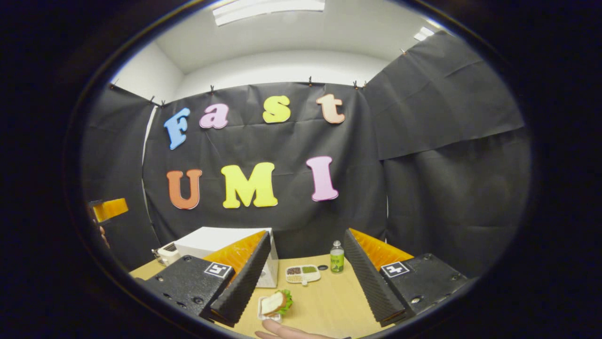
**Question:** Where along the depth axis is the point at (x=224, y=232), counting from the camera (cm)? Leave out the unit.
**Answer:** 61.3

**Question:** Can you estimate how far the point at (x=220, y=221) is from the point at (x=224, y=232) (cm)? Leave out the unit.
**Answer:** 22.0

**Question:** what depth is the point at (x=348, y=90) at
Answer in cm. Leave out the unit.
**Answer:** 104.0

**Question:** What's the camera's distance to the point at (x=341, y=189) (cm)? Leave out the unit.
**Answer:** 91.9

**Question:** What's the z-distance of the point at (x=363, y=114) from the camera (cm)? Leave out the unit.
**Answer:** 100.1

**Question:** Taking depth into account, what's the distance between the point at (x=348, y=90) and the point at (x=262, y=145) (cm)? Leave out the unit.
**Answer:** 88.3

**Question:** The point at (x=341, y=189) is how far from the point at (x=363, y=114) (cm)? Leave out the unit.
**Answer:** 66.7

